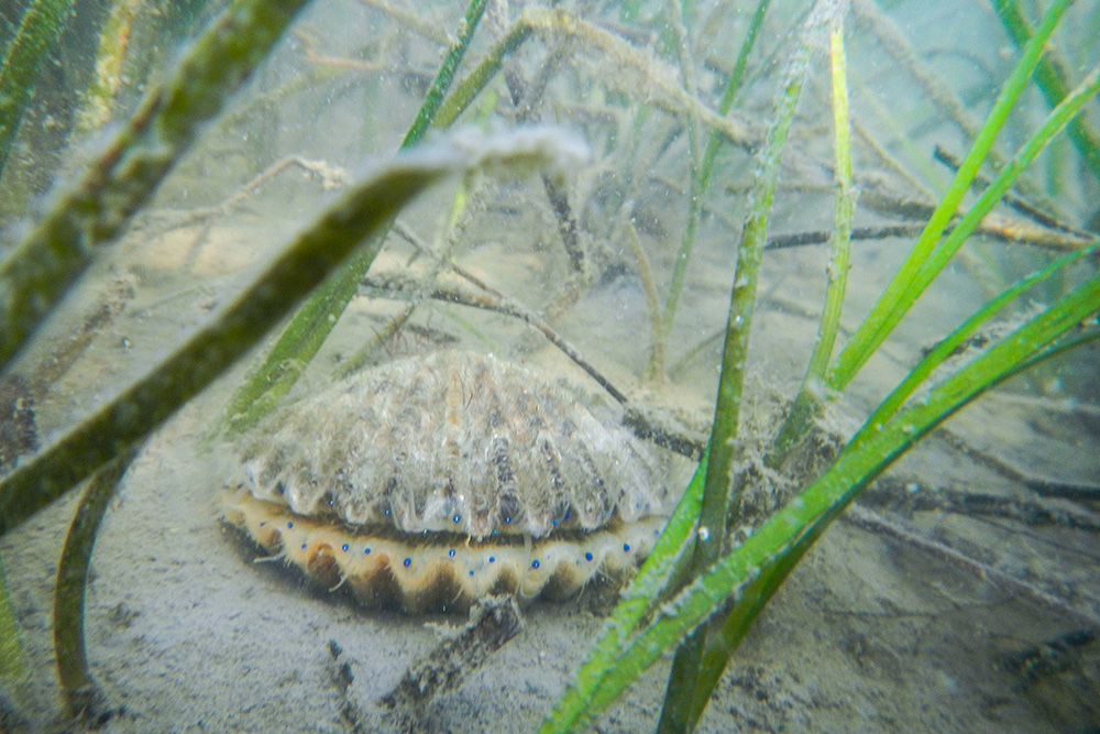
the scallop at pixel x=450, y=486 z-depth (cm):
7
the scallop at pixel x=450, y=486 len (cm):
6
